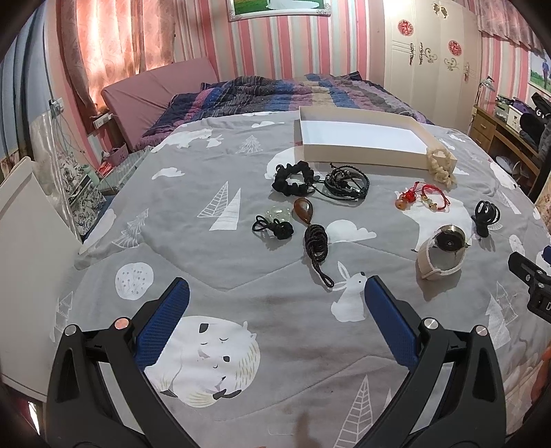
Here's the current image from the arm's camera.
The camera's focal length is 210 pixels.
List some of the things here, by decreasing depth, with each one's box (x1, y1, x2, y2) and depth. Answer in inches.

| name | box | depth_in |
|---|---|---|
| striped blanket | [136, 74, 428, 150] | 63.4 |
| white cardboard box | [300, 106, 445, 170] | 16.8 |
| black scrunchie | [272, 161, 315, 196] | 11.5 |
| beige scrunchie | [427, 147, 456, 189] | 11.2 |
| red bracelet | [395, 181, 450, 211] | 10.5 |
| black coiled cable | [304, 224, 335, 288] | 8.9 |
| watch | [417, 225, 469, 280] | 7.4 |

